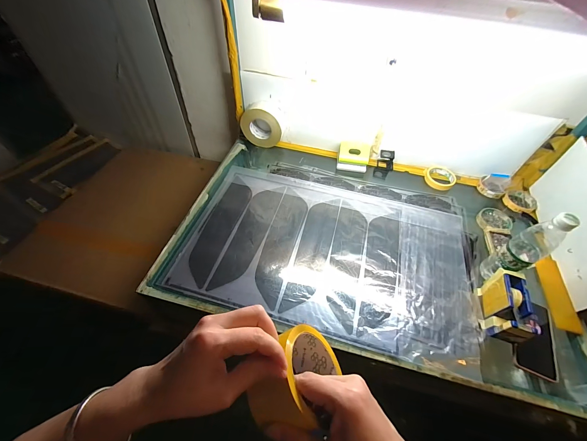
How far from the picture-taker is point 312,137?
3.128ft

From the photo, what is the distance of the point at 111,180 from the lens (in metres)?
1.068

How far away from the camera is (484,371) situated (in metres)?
0.933

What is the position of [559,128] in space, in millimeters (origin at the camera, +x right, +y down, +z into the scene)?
(767, -265, 752)

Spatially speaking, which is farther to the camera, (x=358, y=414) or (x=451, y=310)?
(x=451, y=310)

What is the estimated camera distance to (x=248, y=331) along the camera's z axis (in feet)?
0.708

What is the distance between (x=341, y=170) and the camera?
93.1 centimetres

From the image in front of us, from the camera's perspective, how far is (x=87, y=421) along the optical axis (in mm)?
210

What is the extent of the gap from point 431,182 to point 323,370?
802 millimetres

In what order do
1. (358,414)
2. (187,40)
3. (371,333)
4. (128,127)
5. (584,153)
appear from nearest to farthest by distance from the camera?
(358,414), (371,333), (584,153), (187,40), (128,127)

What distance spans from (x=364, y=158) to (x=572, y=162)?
0.556m

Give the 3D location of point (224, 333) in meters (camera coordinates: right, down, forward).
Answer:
(-0.055, 0.090, 0.209)

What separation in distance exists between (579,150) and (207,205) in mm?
1036

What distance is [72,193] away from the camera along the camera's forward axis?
1.073 m

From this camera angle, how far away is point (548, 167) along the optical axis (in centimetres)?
81.3

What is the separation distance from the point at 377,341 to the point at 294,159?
693 millimetres

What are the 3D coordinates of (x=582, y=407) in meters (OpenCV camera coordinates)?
(0.561, 0.364, 0.507)

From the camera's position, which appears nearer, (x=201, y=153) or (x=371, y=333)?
(x=371, y=333)

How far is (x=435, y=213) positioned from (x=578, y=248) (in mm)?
328

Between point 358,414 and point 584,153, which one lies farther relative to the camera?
point 584,153

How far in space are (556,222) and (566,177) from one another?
0.369 metres

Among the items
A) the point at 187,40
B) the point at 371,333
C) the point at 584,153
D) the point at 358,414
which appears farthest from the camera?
the point at 187,40

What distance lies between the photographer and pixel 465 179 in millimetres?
897
